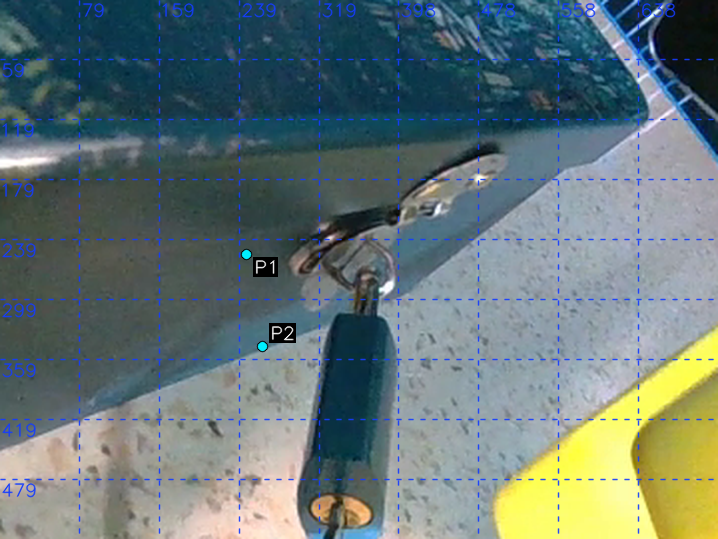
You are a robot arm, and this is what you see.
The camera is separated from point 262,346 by 0.156 m.
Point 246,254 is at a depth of 0.091 m.
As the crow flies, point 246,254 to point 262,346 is 0.067 m.
